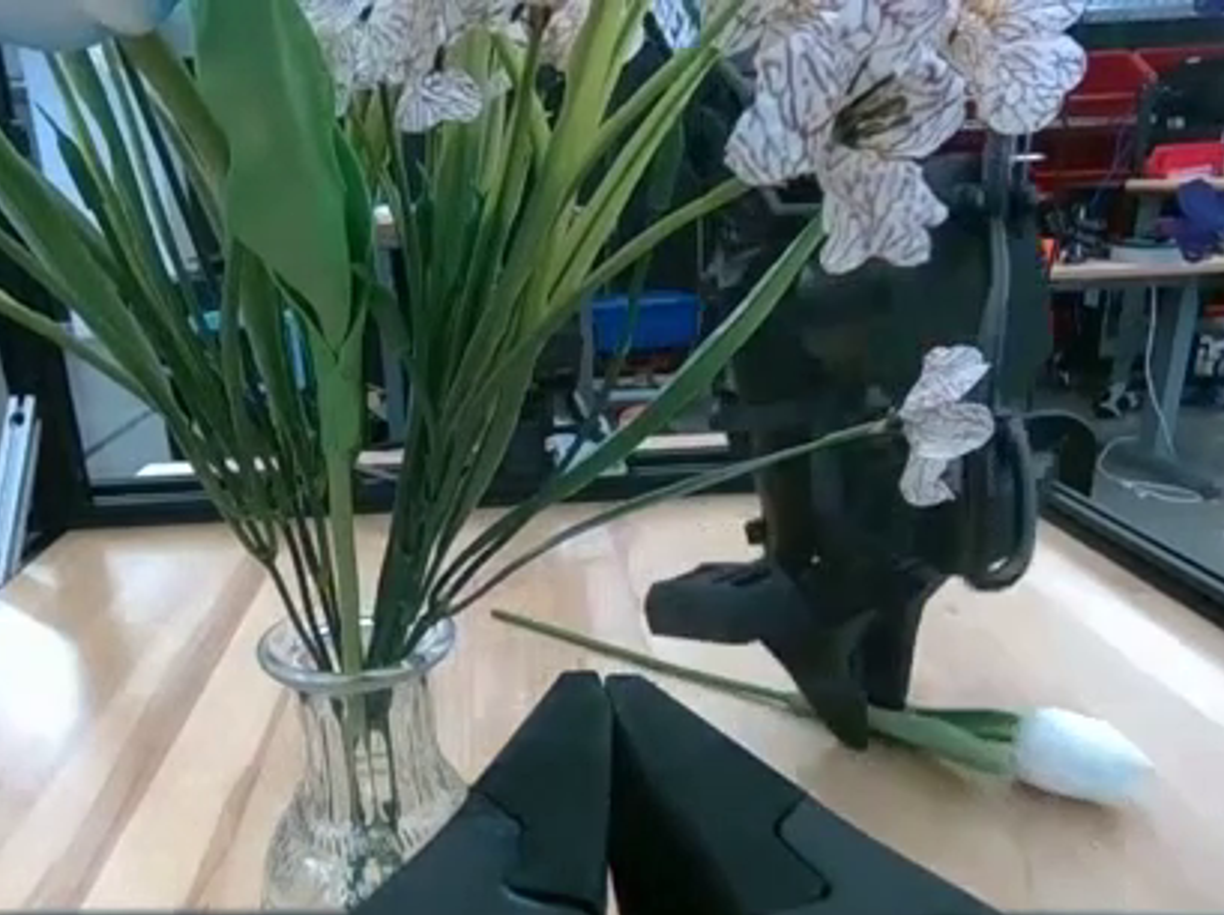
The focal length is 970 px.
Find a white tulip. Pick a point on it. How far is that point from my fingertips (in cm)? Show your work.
Where the fingertips would meet: at (604, 704), depth ~ 10.9 cm
White tulip: at (1078, 761), depth ~ 36.6 cm
Forward = object depth - fingertip depth = 36.6 - 10.9 = 25.7 cm
Right of the fingertips ~ 20.7 cm
Down from the fingertips ~ 6.6 cm
Straight-line distance = sqrt(forward**2 + right**2 + down**2) = sqrt(25.7**2 + 20.7**2 + 6.6**2) = 33.7 cm
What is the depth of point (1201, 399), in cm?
360.3
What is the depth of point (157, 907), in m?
0.349
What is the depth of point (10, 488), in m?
0.689
